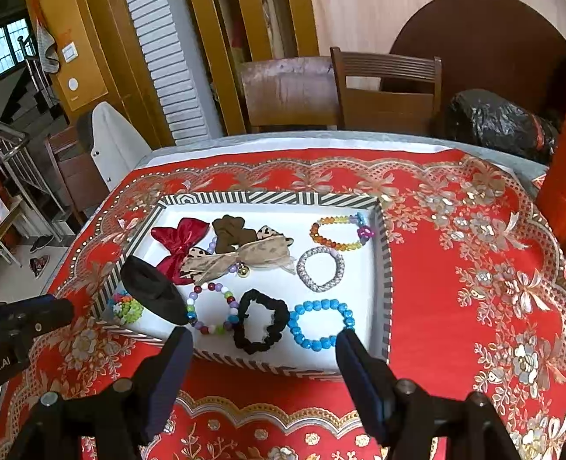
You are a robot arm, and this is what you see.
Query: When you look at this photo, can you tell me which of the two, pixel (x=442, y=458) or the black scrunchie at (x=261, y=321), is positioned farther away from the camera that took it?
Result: The black scrunchie at (x=261, y=321)
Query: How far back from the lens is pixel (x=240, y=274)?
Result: 31.1 centimeters
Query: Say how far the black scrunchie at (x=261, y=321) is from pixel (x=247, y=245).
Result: 8.8 centimeters
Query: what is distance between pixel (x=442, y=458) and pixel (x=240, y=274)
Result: 30.0 centimeters
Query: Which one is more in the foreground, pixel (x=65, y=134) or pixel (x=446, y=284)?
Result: Pixel (x=446, y=284)
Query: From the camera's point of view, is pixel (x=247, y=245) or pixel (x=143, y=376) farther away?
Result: Pixel (x=247, y=245)
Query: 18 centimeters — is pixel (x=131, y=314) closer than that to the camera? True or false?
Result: False
